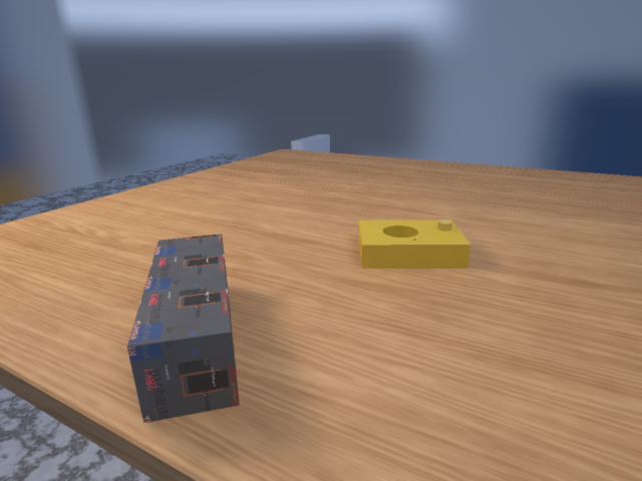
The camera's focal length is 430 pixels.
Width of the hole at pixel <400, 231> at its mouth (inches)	1.9 in
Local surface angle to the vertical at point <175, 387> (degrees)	0°
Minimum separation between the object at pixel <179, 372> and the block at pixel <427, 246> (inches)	6.7 in
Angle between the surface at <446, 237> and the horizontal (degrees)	0°
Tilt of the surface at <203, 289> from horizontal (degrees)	0°
